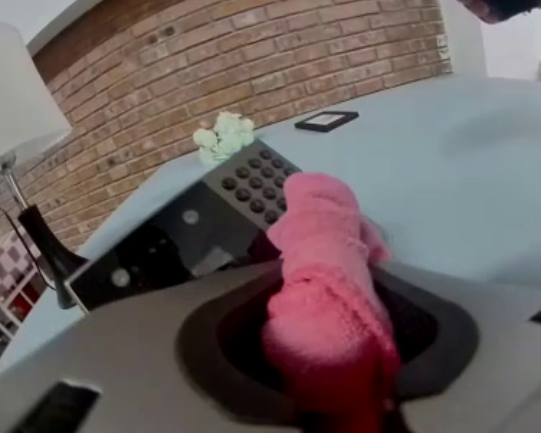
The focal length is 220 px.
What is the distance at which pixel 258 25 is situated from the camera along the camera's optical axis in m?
0.53

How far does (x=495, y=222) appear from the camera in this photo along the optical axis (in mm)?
139

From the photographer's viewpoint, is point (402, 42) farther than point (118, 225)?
Yes

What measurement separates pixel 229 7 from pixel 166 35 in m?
0.24

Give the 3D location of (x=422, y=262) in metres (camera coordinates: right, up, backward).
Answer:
(0.119, -0.044, -0.154)

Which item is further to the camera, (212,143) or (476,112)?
(212,143)

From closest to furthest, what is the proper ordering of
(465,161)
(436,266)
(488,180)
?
1. (436,266)
2. (488,180)
3. (465,161)

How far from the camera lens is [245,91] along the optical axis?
2.159 feet

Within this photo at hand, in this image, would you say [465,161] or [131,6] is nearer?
[465,161]

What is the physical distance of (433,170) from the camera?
225 millimetres

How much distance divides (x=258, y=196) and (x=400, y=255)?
13.0cm

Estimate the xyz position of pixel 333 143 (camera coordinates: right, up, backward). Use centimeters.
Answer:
(12.3, 14.2, -39.7)

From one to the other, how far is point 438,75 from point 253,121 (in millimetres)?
784

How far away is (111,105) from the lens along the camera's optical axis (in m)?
0.68

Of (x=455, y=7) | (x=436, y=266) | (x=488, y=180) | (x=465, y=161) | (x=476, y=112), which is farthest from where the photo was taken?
(x=455, y=7)

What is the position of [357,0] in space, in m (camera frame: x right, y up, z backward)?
(0.277, 0.723, -0.460)

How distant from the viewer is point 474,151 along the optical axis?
213 millimetres

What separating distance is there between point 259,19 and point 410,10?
581mm

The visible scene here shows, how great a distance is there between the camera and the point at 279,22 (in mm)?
524

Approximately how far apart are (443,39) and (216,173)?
103.3cm

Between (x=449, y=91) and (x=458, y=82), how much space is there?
0.442ft

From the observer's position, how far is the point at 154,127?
0.73m

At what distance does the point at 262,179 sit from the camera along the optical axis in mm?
144
